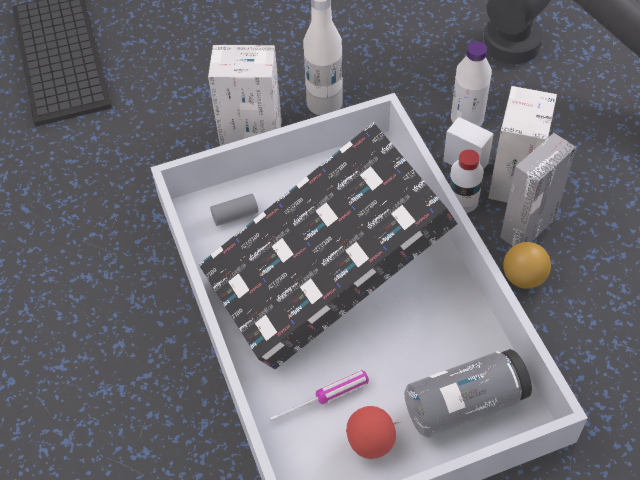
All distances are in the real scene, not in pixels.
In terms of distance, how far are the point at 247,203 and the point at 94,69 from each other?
1.363 feet

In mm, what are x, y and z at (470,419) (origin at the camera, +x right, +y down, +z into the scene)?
(194, 231, 1244)

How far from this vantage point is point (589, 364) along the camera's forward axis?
1.330 m

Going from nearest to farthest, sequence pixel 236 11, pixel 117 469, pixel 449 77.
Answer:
pixel 117 469 → pixel 449 77 → pixel 236 11

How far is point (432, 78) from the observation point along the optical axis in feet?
5.416

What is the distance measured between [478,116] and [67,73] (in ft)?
2.299

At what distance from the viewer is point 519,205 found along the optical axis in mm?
1369

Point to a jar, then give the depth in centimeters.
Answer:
(467, 392), 123.1 centimeters

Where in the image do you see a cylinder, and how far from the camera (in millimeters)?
(234, 209), 1462 millimeters

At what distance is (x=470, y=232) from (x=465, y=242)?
0.028 m

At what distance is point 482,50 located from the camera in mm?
1468

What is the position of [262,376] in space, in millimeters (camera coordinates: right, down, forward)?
(-79, 188, 1331)

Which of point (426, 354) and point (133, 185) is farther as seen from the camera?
point (133, 185)

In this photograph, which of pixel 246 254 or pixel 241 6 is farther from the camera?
pixel 241 6

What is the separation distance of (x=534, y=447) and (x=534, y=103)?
1.620 feet

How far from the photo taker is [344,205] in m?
1.324

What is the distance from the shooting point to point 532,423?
50.37 inches

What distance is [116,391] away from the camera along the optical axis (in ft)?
4.354

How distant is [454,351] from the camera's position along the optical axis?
1.344 m
